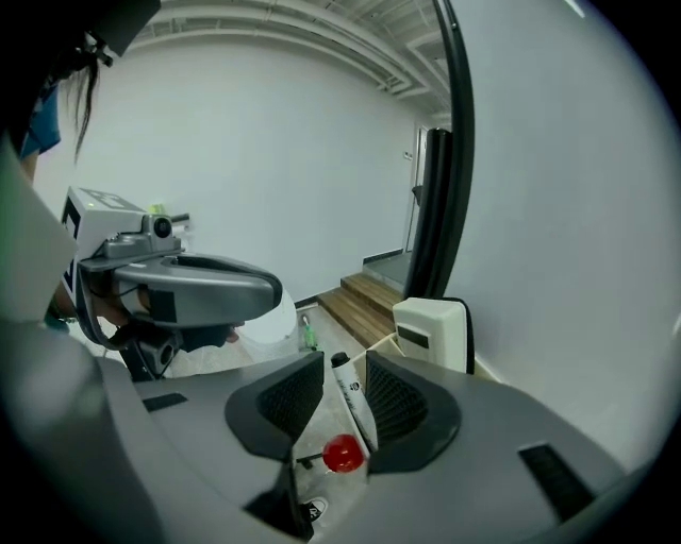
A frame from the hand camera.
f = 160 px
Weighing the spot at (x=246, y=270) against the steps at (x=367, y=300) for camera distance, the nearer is the spot at (x=246, y=270).
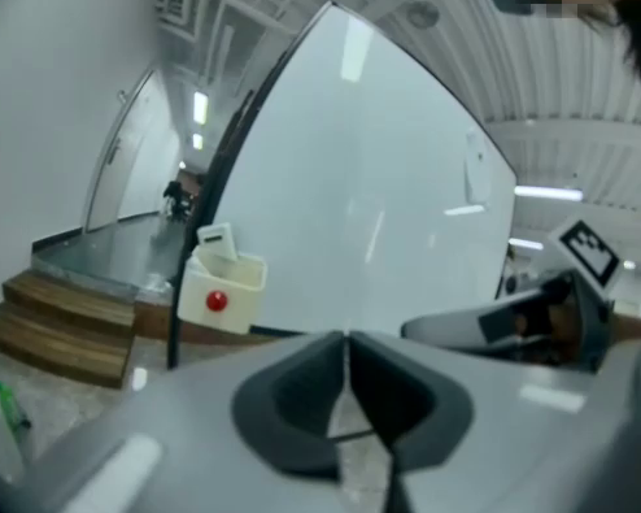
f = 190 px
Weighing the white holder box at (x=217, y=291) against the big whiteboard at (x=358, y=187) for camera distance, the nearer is the white holder box.
